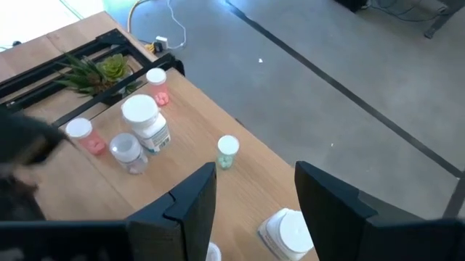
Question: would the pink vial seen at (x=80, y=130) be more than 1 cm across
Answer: yep

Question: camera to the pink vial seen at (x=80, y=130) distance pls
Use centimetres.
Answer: It's 27.7 cm away.

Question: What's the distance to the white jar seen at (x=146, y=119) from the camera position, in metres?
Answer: It's 0.272 m away.

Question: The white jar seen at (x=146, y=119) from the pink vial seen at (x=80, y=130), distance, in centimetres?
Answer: approx 8.3 cm

